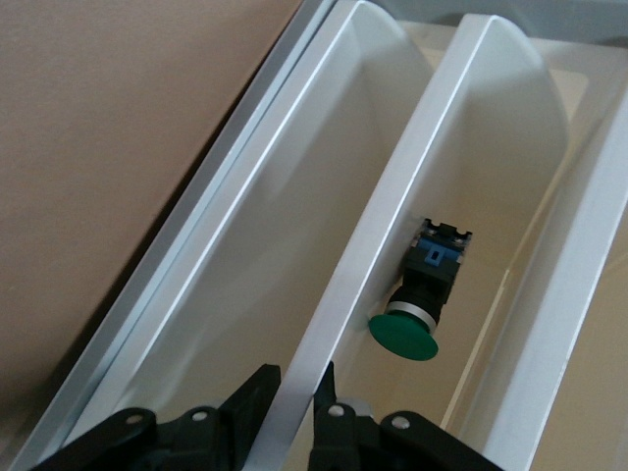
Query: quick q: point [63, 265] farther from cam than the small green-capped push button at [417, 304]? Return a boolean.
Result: False
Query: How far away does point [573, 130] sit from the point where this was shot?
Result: Its depth is about 19.2 centimeters.
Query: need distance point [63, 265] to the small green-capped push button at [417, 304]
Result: About 15.5 centimeters apart.
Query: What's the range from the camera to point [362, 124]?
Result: I'd estimate 24.5 centimeters.
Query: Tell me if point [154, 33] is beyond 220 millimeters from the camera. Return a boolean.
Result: False
